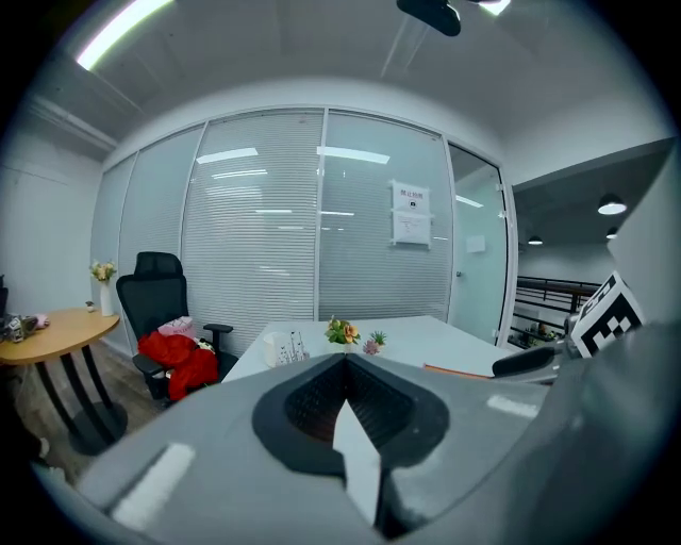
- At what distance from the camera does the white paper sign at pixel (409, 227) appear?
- ~43.2 inches
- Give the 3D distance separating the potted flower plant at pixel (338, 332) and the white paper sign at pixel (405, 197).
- ~42.2 inches
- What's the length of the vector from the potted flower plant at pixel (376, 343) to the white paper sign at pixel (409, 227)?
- ~35.8 inches
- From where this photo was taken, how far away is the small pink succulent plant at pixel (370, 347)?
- ~19.0 inches
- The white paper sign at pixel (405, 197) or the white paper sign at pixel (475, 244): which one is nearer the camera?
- The white paper sign at pixel (405, 197)
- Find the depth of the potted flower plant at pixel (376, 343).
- ~19.5 inches
